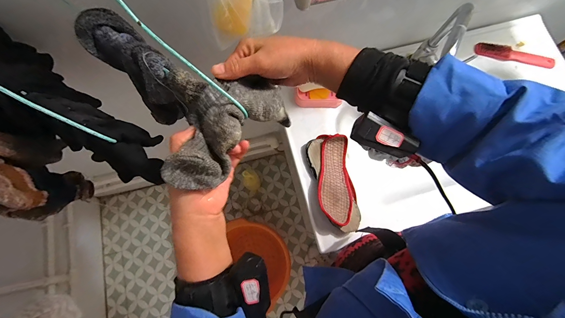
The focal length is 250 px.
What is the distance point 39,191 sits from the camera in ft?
0.991

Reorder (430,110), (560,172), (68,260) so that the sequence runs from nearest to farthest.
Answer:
(560,172), (430,110), (68,260)

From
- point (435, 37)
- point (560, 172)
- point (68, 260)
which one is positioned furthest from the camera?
point (68, 260)

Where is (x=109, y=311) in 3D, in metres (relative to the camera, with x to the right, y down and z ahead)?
(-0.813, 0.715, 1.172)

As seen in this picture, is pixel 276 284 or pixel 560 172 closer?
pixel 560 172

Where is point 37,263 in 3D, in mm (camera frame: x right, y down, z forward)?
(-883, 377, 899)

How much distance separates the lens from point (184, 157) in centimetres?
23.1

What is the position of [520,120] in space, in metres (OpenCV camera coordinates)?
(0.208, -0.033, 0.219)

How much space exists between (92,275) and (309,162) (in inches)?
47.95

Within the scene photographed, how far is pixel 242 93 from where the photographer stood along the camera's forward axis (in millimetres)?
271

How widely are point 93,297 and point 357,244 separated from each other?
4.128 feet

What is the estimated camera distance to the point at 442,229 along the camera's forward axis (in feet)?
0.948

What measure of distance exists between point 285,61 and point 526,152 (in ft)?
0.760

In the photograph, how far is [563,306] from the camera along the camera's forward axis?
15.1 cm

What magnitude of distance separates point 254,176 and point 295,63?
2.868ft

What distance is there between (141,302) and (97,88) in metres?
1.088

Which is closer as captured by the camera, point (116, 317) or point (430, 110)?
point (430, 110)

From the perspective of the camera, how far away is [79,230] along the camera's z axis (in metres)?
1.146

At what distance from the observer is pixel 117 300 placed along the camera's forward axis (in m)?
1.195

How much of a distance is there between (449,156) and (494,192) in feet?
0.181

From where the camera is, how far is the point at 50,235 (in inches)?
38.84

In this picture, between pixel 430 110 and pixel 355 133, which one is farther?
pixel 355 133

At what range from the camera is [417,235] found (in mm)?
313
